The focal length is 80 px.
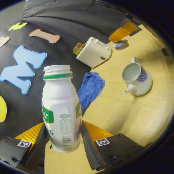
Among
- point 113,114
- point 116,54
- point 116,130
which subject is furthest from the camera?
point 116,54

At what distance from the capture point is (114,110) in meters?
0.23

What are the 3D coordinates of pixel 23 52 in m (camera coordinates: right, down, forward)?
(-0.510, -0.355, 0.428)

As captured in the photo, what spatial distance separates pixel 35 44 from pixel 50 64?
11.96 inches

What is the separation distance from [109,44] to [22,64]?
2.443 ft

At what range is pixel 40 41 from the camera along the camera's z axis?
0.50 meters

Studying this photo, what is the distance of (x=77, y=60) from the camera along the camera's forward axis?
59.5 cm

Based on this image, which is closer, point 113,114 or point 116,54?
point 113,114

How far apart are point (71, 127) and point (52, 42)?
0.73 metres

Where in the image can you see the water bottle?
[61, 106]

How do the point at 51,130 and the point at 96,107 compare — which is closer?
the point at 51,130

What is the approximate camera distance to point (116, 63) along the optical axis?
36.4 cm

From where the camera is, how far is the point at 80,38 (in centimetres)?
64.0

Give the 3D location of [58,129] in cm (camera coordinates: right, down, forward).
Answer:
(-3.1, 6.0, 7.8)

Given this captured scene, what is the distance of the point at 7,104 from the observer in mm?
344

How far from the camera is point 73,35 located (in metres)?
0.62

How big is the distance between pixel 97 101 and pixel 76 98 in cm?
27.0

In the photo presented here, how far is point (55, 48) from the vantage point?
0.54m
